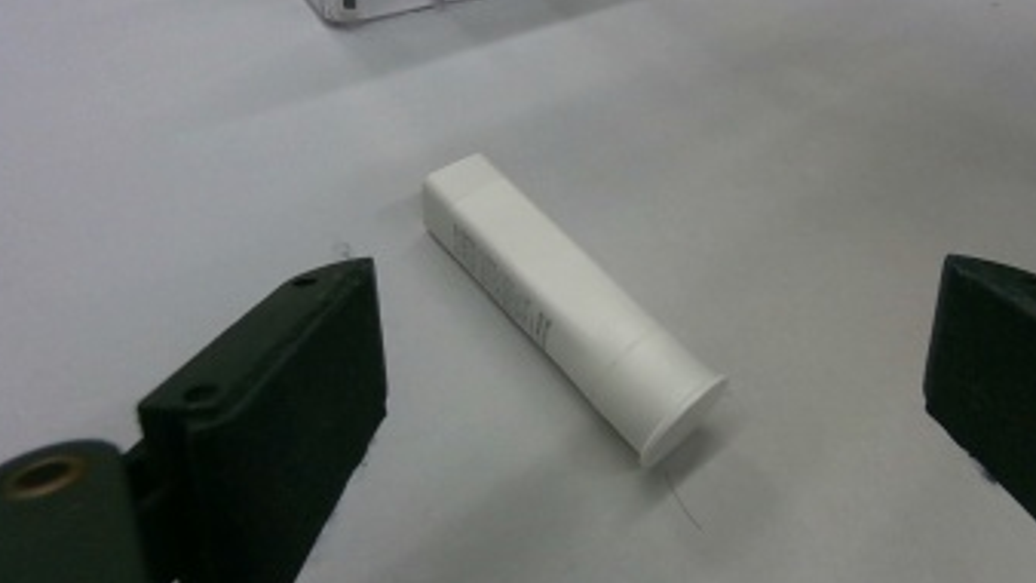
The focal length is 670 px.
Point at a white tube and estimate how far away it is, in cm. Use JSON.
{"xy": [568, 326], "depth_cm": 14.9}
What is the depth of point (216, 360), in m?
0.068
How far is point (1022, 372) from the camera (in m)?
0.078
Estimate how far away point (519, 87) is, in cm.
23.0
